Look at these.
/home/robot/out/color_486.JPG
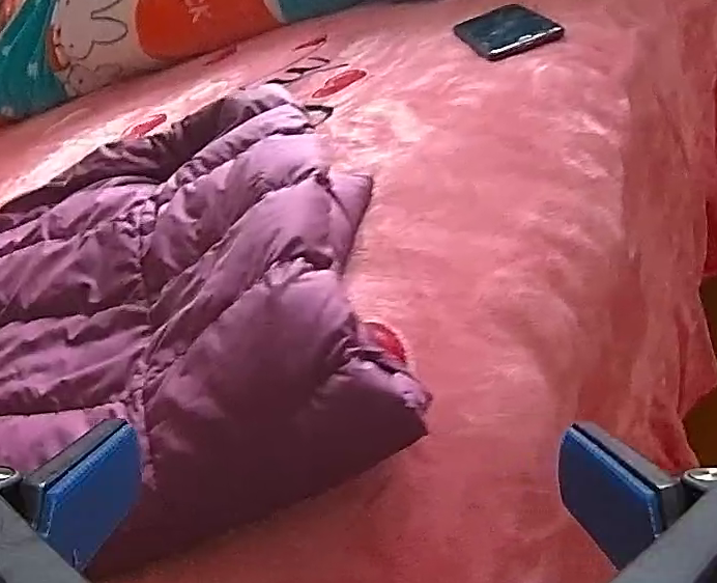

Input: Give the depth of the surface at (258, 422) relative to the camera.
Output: 0.258 m
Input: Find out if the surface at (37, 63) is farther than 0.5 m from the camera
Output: yes
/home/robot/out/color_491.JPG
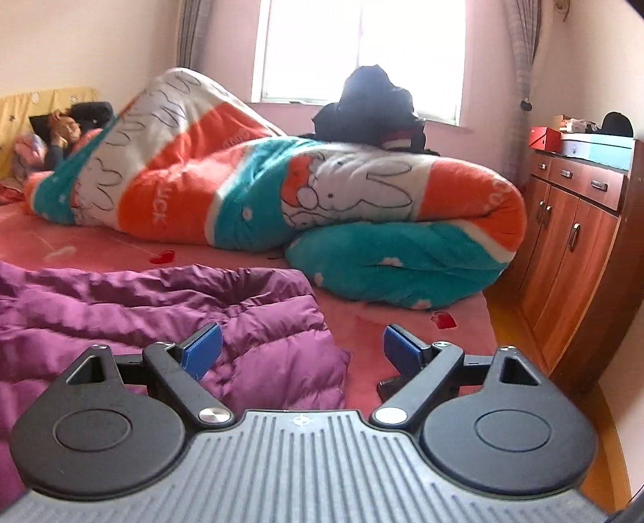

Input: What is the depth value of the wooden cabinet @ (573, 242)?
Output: 0.854 m
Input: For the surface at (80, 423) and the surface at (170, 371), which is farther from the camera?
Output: the surface at (170, 371)
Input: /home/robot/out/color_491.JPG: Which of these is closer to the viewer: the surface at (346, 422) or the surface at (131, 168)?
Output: the surface at (346, 422)
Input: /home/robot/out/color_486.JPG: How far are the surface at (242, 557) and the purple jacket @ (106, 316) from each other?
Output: 0.139 m
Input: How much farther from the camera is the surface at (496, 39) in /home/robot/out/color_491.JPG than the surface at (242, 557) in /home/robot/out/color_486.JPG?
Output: 0.895 m
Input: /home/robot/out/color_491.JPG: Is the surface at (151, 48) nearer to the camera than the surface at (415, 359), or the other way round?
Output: the surface at (415, 359)
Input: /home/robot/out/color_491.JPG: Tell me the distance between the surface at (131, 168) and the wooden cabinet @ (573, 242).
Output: 1.422 m
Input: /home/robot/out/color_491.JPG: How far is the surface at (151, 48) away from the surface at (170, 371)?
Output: 2.185 m
